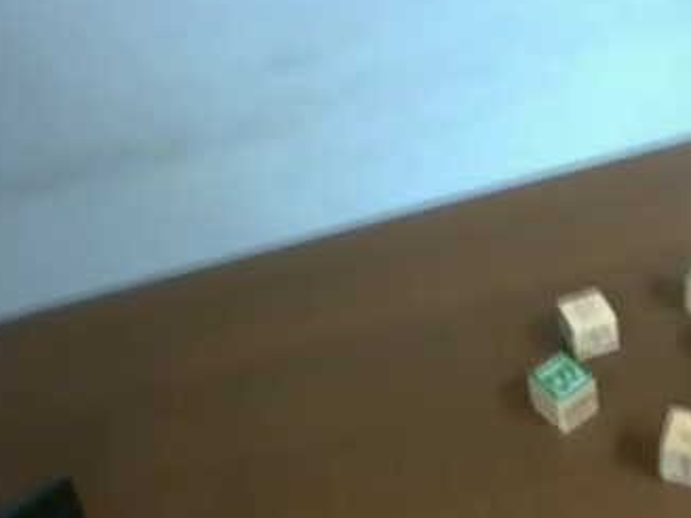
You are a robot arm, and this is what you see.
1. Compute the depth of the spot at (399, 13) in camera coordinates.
About 54.7 centimetres
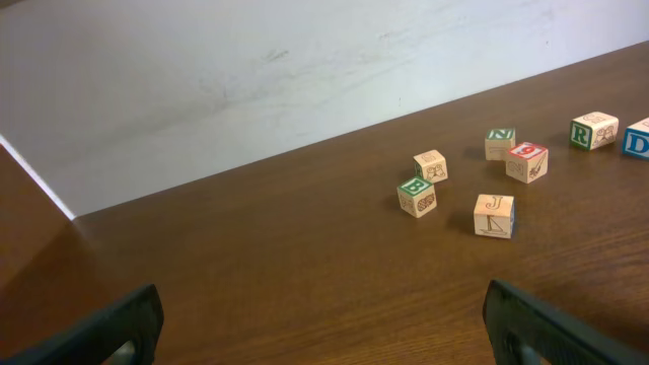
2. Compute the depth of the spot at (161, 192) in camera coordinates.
About 65.8 centimetres
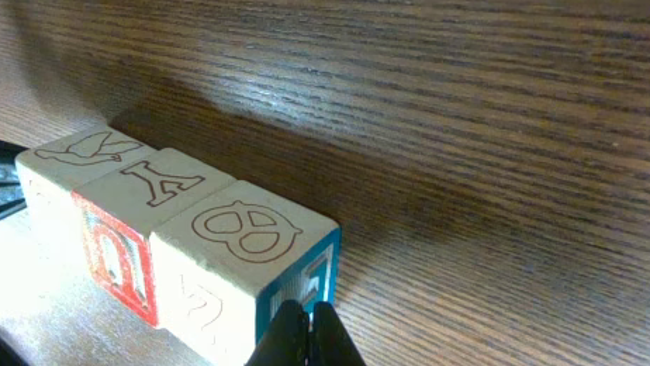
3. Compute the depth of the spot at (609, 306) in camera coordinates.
About 7.9 centimetres
